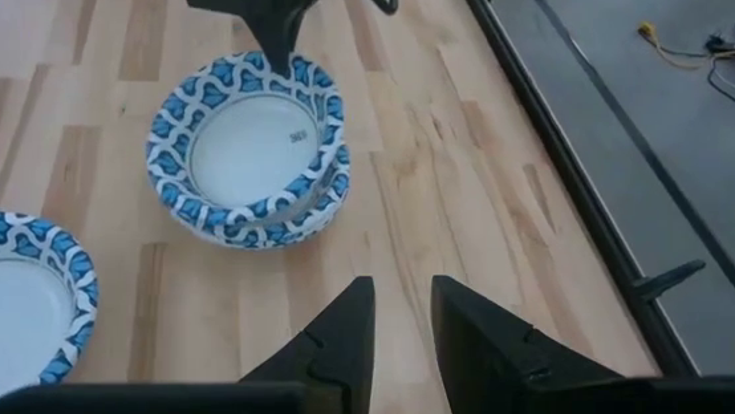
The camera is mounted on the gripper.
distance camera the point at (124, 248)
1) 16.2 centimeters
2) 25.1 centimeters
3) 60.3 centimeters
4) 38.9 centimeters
4
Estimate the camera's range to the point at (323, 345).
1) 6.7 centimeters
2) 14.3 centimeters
1
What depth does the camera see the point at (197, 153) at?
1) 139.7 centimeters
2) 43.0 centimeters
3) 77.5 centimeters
2
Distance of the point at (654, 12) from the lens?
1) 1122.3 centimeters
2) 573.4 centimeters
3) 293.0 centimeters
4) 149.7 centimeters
3
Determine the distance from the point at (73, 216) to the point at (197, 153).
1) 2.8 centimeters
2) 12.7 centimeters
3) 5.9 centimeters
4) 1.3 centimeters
2
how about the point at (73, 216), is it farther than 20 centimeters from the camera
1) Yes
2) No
1
